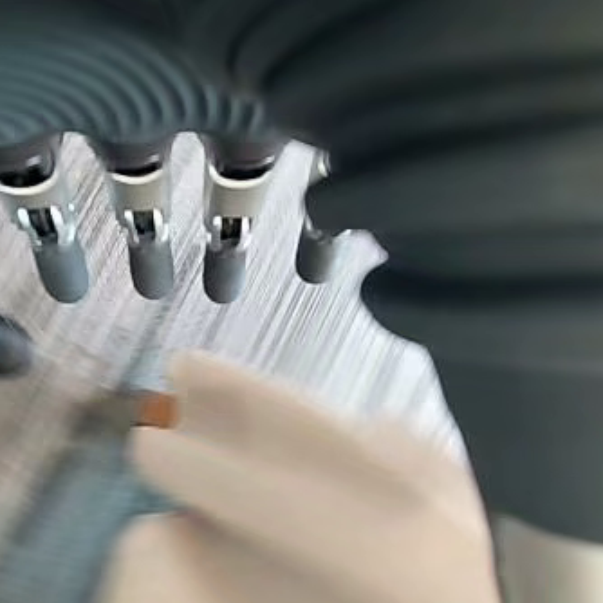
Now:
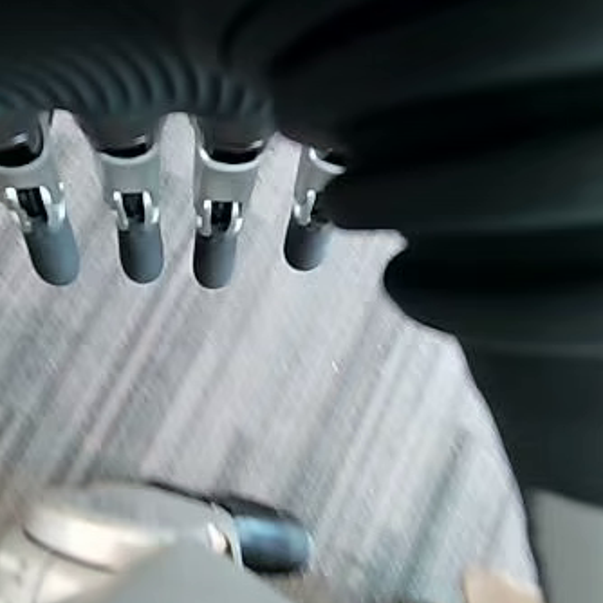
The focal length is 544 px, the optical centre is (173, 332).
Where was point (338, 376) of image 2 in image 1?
hidden
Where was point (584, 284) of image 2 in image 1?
on the gripper
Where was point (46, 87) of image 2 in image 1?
on the gripper
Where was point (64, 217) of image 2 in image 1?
moved
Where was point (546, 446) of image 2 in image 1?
on the gripper
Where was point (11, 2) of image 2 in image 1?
on the gripper
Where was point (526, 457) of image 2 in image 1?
on the gripper
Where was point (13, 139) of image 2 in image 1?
on the gripper
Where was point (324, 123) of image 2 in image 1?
on the gripper
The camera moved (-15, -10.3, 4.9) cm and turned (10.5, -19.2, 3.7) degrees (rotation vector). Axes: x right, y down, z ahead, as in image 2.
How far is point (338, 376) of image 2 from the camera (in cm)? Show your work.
Same point in image 1: hidden, so can't triangulate
Depth by eye ~ 57.2 cm
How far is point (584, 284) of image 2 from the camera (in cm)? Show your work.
Same point in image 1: it moves with the camera, so can't triangulate
Depth by eye ~ 5.4 cm
